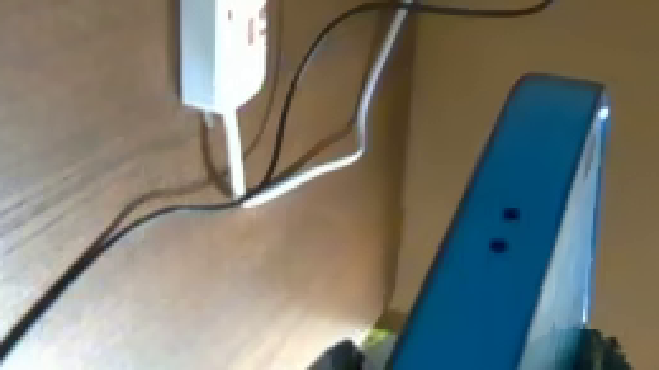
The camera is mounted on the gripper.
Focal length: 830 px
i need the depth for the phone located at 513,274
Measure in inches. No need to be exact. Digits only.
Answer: 3
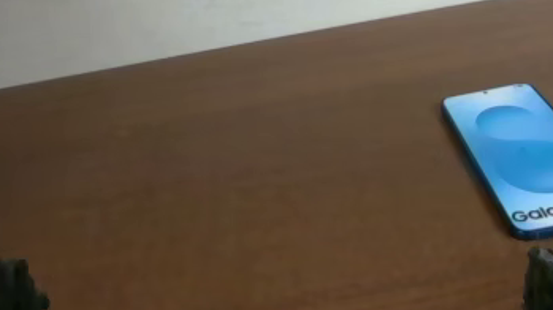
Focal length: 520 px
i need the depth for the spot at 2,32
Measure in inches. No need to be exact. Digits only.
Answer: 24
